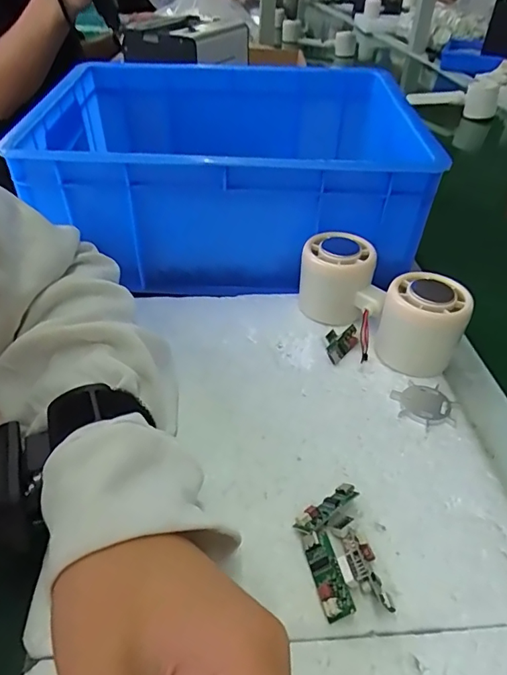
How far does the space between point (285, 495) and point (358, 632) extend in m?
0.076

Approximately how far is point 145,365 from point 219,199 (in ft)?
0.541

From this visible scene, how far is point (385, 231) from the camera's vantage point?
0.393 metres

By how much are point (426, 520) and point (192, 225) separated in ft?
0.898

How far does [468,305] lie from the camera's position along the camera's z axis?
0.323 m

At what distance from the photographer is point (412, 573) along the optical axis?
0.777ft

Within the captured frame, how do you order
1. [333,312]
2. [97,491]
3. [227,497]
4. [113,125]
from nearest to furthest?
1. [97,491]
2. [227,497]
3. [333,312]
4. [113,125]

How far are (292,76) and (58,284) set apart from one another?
1.198 feet

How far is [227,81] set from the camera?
54.0 cm

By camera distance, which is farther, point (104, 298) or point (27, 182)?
point (27, 182)

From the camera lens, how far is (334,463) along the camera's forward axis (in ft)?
0.937

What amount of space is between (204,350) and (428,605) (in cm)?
21.1

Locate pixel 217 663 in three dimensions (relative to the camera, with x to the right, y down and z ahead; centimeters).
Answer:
(-1.1, 10.1, 14.9)

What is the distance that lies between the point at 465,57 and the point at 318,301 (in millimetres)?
1130

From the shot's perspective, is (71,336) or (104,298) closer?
(71,336)

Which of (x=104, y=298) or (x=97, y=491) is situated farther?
(x=104, y=298)

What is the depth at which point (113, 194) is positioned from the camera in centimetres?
37.8

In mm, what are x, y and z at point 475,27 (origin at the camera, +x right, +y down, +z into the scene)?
(569, -796, 1281)

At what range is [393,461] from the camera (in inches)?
11.39

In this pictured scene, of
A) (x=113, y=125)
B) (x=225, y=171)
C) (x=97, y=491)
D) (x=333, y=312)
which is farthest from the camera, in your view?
(x=113, y=125)

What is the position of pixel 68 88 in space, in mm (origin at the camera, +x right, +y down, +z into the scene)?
(-181, -242, 485)

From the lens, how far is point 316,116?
0.539 meters

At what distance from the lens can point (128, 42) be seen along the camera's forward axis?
25.31 inches
